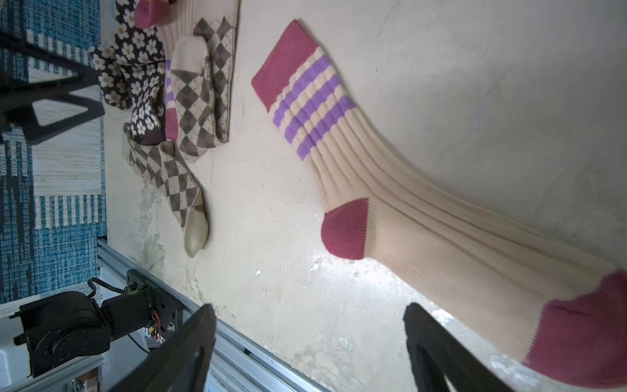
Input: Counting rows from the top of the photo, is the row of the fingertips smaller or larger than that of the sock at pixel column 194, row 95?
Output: Larger
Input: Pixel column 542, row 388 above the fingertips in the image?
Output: No
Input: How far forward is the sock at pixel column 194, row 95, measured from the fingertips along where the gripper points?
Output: Approximately 23.8 centimetres
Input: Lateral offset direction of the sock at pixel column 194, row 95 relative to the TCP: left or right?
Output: Left
